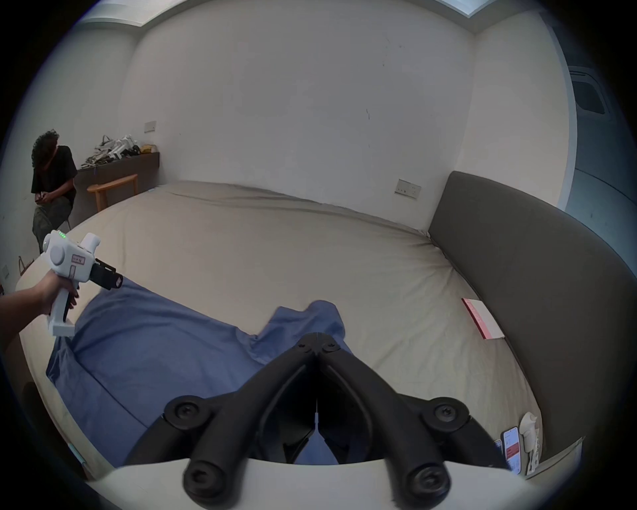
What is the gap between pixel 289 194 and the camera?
1220 mm

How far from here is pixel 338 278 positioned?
0.57m

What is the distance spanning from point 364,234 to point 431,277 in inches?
15.10

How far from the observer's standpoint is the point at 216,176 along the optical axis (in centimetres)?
118.2

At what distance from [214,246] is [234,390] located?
18.33 inches

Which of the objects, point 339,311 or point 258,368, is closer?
point 258,368

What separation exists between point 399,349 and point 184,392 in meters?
0.45

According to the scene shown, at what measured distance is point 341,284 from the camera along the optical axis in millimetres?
545

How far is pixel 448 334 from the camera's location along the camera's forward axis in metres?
0.43

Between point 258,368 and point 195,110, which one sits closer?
point 258,368

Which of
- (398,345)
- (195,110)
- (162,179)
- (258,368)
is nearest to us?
(258,368)

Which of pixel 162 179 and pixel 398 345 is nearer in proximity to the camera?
pixel 398 345

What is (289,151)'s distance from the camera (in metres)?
1.08

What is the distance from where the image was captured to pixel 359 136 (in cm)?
99.6

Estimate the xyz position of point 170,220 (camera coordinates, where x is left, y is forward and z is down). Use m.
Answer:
(0.648, 0.644, -0.152)

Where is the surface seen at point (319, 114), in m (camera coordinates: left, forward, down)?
(-0.004, 0.943, -0.864)

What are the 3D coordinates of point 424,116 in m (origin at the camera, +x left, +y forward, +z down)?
(-0.675, 0.859, -0.886)

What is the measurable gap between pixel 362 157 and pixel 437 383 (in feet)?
3.86

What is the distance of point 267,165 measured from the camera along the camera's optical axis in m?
1.13

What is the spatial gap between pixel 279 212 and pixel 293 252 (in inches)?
14.61

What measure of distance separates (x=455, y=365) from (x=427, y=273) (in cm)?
44.9

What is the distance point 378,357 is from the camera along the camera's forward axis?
35.3 cm

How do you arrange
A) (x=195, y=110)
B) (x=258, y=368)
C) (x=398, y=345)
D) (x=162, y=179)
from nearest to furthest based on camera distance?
(x=258, y=368) → (x=398, y=345) → (x=195, y=110) → (x=162, y=179)
